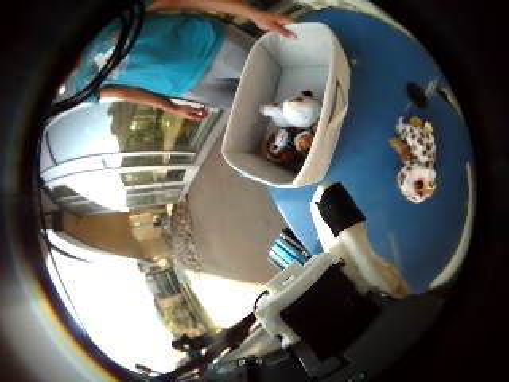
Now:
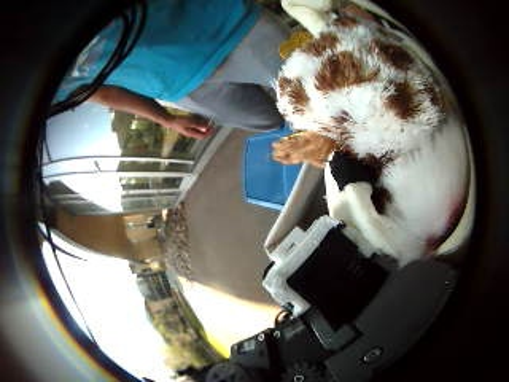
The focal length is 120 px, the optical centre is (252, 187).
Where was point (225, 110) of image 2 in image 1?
[214, 99]
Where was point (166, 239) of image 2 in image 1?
[172, 235]
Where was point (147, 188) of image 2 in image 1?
[151, 182]
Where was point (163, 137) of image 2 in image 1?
[163, 135]
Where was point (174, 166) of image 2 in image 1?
[176, 158]
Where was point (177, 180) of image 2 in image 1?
[180, 173]
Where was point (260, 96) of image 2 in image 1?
hidden
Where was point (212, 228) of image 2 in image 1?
[215, 215]
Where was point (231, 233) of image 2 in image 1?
[232, 217]
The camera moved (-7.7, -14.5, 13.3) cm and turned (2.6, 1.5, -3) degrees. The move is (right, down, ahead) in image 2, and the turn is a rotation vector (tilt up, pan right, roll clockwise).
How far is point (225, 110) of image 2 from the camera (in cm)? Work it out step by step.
Same point in image 1: (214, 99)
Lens distortion: too large to triangulate
Estimated depth: about 34.5 cm
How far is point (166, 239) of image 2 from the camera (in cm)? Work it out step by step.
Same point in image 1: (172, 235)
Lens distortion: too large to triangulate
Estimated depth: about 454.5 cm
